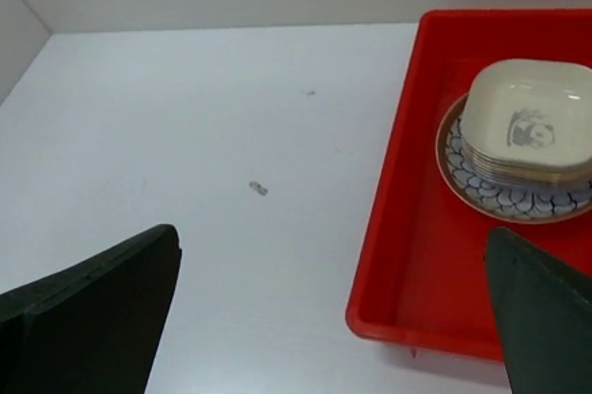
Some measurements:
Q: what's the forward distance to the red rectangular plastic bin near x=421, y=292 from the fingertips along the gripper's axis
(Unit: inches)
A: ~7.1 in.
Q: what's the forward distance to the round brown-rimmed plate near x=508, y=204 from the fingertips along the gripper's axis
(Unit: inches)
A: ~10.0 in.
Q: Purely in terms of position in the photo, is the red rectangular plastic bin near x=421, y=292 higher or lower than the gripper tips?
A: Lower.
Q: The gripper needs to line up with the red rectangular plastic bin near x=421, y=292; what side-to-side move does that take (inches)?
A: Right by 3.1 in.
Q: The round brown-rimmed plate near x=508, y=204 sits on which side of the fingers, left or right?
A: Right.
